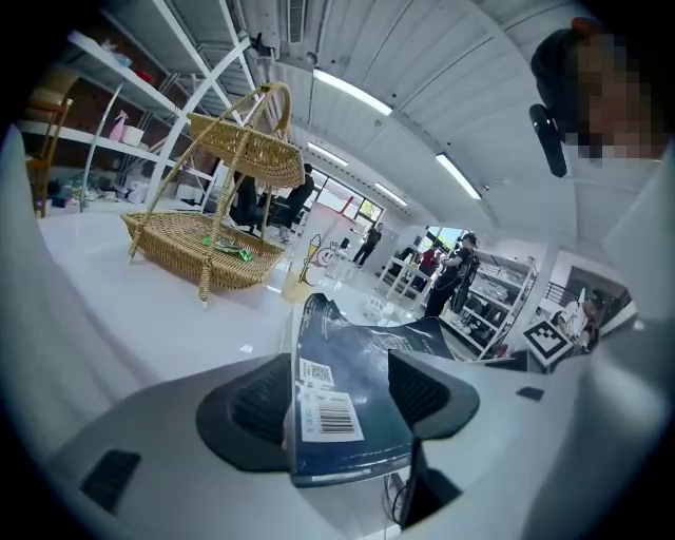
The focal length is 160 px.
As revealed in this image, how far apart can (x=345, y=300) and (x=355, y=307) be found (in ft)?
0.116

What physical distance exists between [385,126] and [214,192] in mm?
2953

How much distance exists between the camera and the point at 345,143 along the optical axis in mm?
3298

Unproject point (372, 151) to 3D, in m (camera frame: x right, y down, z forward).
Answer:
(0.733, -2.728, 3.070)

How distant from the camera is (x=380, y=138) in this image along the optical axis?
2555mm

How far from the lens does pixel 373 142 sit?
2.775 meters

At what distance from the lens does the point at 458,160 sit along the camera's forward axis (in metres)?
2.037

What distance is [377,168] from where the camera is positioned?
3.547m

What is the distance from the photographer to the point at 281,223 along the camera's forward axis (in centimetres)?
181.8

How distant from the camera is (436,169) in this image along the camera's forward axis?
252.4 cm

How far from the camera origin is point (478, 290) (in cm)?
241.0

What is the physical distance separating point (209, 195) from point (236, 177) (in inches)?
34.71

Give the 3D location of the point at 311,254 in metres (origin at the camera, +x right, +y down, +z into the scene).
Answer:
(-0.047, -0.028, 0.256)

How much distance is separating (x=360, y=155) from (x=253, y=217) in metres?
3.315

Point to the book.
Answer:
(348, 390)
